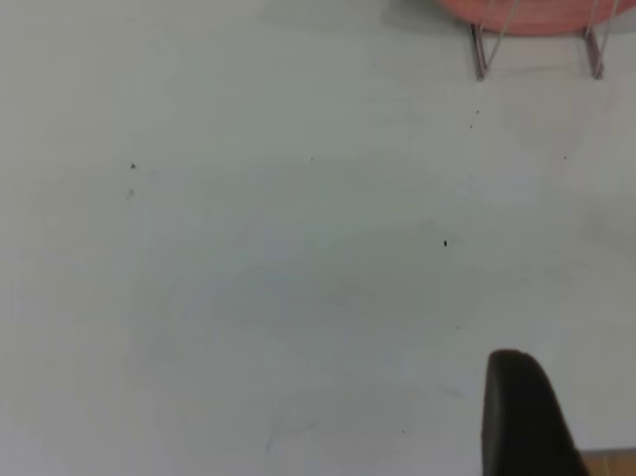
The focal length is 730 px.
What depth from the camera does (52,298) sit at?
459 millimetres

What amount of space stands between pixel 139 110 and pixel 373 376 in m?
0.25

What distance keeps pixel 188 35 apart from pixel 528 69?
0.25 m

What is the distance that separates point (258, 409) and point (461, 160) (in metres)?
0.21

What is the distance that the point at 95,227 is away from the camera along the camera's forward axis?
0.48 meters

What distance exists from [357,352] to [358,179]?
11.9 centimetres

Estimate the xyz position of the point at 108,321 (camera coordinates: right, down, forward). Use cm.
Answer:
(-12.6, 5.0, 45.1)

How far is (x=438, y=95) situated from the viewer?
1.695ft

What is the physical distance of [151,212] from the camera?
0.48 m

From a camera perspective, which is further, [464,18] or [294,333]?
[464,18]

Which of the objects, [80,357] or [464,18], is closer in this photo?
[80,357]

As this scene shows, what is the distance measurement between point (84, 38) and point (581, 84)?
360mm

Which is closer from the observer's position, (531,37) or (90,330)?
(90,330)

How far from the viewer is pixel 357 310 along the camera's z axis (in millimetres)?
447

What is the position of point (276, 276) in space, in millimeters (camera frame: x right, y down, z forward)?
(-26, 24, 459)

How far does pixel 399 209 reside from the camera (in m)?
0.48

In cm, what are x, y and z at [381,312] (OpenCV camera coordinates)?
(3.9, 4.6, 44.6)

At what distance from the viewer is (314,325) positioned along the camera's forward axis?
0.44 m

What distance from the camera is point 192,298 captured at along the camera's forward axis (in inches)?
17.92

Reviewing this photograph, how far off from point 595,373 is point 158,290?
26.6 cm

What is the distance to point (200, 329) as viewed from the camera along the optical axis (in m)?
0.45
